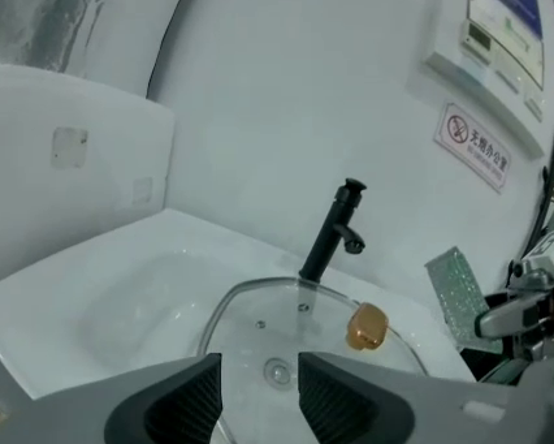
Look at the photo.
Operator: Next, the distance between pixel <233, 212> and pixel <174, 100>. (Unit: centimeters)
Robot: approx. 31.9 centimeters
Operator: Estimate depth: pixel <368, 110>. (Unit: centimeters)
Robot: approx. 39.5 centimeters
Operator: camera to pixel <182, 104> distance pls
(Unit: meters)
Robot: approx. 0.425 meters
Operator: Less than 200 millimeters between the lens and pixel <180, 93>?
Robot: no
